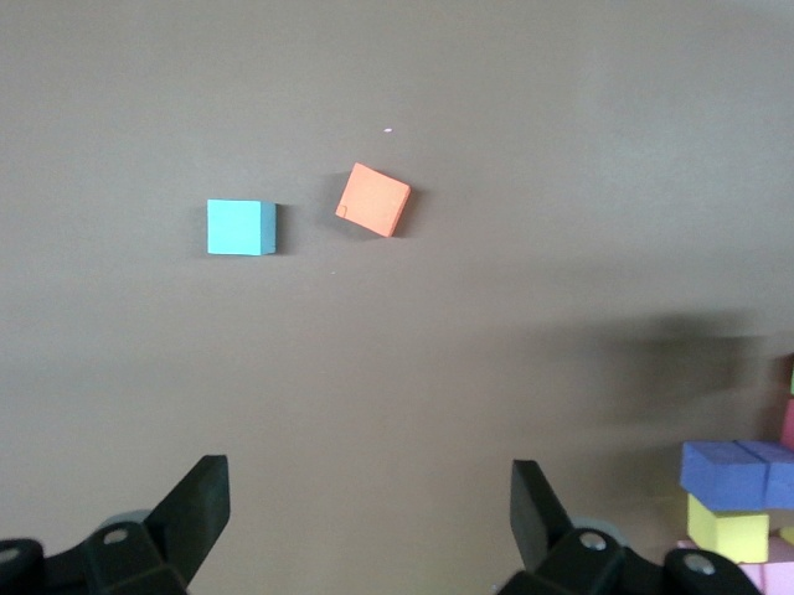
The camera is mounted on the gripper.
<question>Which direction would be a mistaken instruction for sliding from the blue block located at (241, 226) over to the orange block located at (374, 197) in this image, right or left?</question>
<answer>left</answer>
<question>If we want the blue block located at (241, 226) and the orange block located at (374, 197) less likely to touch, which way should the blue block located at (241, 226) be nudged sideways in the picture, right or left?</question>
<answer>left</answer>
